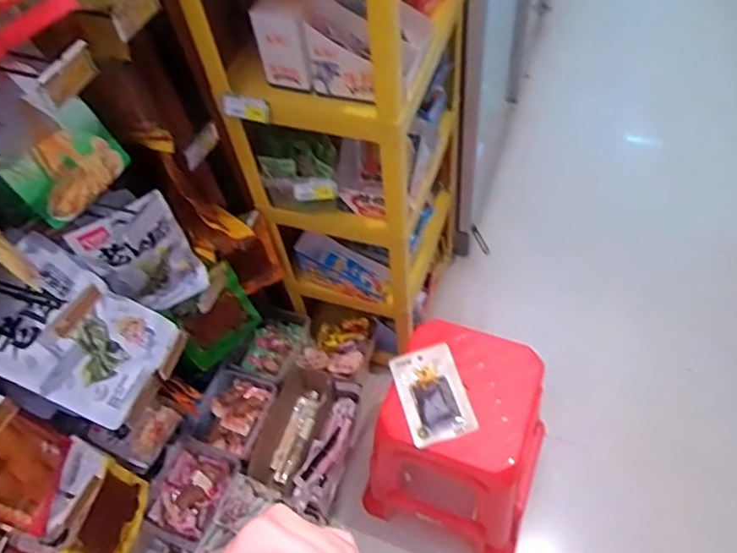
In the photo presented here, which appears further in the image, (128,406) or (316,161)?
(316,161)

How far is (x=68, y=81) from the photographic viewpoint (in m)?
0.697

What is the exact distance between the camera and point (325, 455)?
1.401 meters

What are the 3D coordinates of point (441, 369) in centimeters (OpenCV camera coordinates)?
(15.3, 19.4, 114.4)

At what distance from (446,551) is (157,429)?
797 mm

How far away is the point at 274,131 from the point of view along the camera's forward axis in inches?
43.20

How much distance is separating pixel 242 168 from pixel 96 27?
0.373m

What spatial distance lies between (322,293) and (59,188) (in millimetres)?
730

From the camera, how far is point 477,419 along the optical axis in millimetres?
1075

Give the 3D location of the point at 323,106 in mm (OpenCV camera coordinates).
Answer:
(-80, -303, 998)

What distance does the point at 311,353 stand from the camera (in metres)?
1.489

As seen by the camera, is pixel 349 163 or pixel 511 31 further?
pixel 511 31

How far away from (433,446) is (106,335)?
2.013ft

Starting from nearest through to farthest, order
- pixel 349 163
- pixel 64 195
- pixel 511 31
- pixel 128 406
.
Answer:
pixel 64 195 → pixel 128 406 → pixel 349 163 → pixel 511 31

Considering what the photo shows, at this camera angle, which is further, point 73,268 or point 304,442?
point 304,442

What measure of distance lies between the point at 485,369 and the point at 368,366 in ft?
2.019

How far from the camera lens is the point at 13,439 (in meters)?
0.877

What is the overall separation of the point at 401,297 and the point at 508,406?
424 mm

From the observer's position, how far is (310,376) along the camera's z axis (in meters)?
1.473

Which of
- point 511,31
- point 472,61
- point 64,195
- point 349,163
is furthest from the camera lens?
point 511,31

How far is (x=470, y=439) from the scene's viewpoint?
1064 mm

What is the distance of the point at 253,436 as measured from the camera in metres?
1.389

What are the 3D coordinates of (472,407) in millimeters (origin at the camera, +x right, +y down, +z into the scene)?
(206, 259, 1088)
